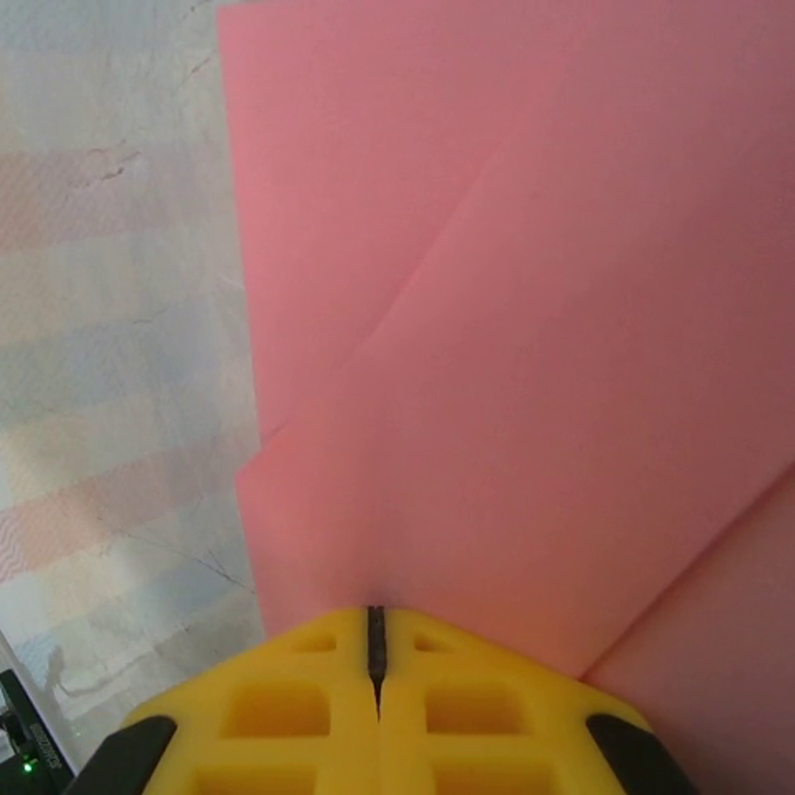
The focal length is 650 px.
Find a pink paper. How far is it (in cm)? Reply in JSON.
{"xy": [663, 290], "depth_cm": 5.1}
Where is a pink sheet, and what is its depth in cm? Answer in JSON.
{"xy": [386, 100], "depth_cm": 6.6}
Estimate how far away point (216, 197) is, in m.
0.094
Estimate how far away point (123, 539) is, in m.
0.179
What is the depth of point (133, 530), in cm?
17.0
